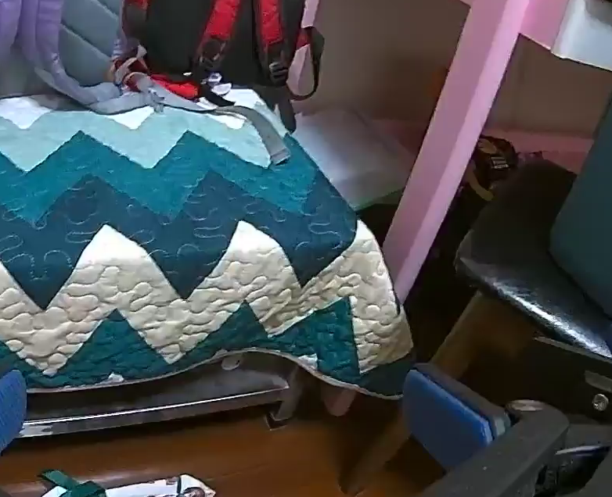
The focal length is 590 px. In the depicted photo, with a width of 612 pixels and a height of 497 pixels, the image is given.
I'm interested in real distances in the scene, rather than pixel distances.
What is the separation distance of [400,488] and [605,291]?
48.2cm

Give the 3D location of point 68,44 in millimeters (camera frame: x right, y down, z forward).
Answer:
(-301, -265, 682)

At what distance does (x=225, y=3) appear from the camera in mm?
805

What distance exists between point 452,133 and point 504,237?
0.433ft

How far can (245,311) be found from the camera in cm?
65.1

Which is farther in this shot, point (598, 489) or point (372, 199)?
point (372, 199)

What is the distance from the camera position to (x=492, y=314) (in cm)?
58.8

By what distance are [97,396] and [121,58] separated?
0.48 m

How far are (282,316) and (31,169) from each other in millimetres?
347

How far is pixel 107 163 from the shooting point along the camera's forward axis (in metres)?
0.66

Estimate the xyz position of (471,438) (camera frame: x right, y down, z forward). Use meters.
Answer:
(0.033, 0.037, 0.107)

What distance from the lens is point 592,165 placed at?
21.41 inches

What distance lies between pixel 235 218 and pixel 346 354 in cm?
24.5

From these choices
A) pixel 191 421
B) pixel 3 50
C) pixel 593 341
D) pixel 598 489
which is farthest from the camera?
pixel 191 421

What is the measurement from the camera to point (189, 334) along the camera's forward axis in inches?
24.92

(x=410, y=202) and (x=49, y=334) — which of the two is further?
(x=410, y=202)

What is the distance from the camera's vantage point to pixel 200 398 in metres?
0.78

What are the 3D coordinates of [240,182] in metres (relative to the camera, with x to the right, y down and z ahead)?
(-0.077, -0.079, 0.693)

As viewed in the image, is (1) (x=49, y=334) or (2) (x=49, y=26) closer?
(1) (x=49, y=334)

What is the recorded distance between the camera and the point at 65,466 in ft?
2.41

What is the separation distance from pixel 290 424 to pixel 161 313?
40.2cm

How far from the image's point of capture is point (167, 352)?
2.083 ft

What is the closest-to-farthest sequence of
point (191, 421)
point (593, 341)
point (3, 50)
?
point (593, 341) → point (3, 50) → point (191, 421)
